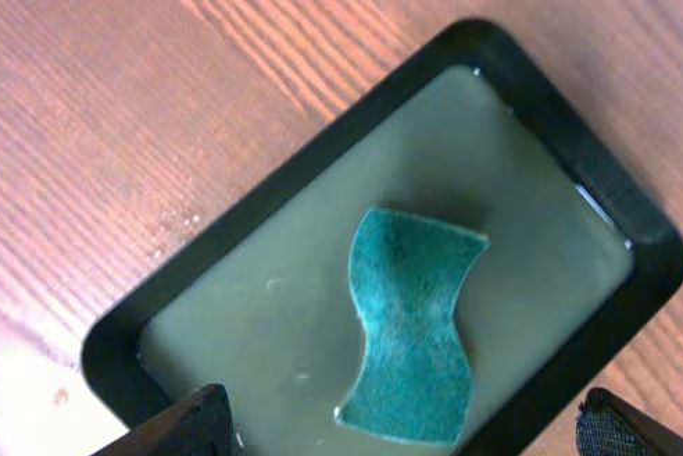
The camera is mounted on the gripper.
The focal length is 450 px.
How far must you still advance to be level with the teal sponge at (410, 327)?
Still 120 millimetres.
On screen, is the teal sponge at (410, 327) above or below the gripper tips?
The teal sponge at (410, 327) appears above the gripper tips in the picture.
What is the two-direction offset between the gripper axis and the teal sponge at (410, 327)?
You'd move 3 millimetres to the right and 65 millimetres down.
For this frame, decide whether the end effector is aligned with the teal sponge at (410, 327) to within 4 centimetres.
no
